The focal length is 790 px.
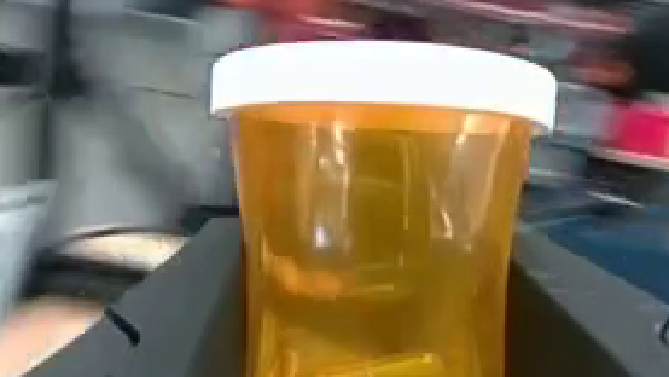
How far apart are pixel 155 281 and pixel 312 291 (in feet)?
0.06

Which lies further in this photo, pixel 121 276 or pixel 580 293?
pixel 121 276

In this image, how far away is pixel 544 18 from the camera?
2.15 metres

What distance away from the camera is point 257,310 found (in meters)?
0.09

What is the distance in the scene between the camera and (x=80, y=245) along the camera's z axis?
31.29 inches

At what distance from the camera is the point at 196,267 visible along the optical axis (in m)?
0.09

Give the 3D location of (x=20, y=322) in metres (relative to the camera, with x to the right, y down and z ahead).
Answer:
(-0.269, 0.114, 0.661)

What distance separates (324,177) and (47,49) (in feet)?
2.04

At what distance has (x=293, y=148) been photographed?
85 millimetres

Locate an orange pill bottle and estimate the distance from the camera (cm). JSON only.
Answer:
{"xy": [380, 329], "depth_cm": 8.5}

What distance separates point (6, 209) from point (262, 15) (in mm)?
1928

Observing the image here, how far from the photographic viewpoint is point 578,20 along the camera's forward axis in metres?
2.12

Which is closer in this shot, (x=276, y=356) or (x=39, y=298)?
(x=276, y=356)

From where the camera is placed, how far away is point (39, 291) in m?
0.71

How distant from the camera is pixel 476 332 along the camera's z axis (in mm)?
88

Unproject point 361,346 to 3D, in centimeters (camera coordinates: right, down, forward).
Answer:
(0.3, 1.7, 8.6)

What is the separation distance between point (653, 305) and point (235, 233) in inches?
1.86
